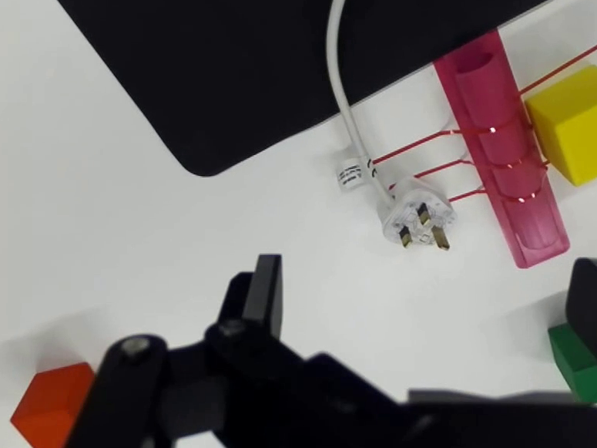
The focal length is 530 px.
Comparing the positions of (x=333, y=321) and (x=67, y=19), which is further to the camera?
(x=333, y=321)

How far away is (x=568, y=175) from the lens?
0.33 m

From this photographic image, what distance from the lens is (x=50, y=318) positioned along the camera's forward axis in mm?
446

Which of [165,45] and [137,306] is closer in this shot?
[165,45]

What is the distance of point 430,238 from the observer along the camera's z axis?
1.264ft

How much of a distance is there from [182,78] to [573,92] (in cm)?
24.8

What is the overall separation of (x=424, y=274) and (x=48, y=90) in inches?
11.98

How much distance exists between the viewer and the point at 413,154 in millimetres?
372

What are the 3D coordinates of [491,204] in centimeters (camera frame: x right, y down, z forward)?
(14.6, -1.5, 39.4)

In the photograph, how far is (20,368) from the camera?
0.47 meters

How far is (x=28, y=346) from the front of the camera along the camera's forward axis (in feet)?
1.51

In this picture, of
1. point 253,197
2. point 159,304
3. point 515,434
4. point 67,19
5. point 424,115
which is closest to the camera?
point 515,434

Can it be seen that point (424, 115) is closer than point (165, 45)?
No

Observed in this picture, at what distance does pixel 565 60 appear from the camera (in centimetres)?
33.7

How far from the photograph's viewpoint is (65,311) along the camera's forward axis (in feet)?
1.45

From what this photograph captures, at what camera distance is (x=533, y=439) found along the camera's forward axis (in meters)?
0.08

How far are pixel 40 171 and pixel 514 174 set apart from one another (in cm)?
32.8

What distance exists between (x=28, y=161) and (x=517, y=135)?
33.2cm

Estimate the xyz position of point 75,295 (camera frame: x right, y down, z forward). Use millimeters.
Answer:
(-179, 57, 434)

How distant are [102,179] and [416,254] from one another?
0.24 metres

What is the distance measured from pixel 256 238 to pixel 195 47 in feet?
0.48

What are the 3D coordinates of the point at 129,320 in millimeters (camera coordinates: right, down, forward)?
(-140, 80, 447)

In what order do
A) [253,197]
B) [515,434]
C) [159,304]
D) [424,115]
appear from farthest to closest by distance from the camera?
[159,304]
[253,197]
[424,115]
[515,434]
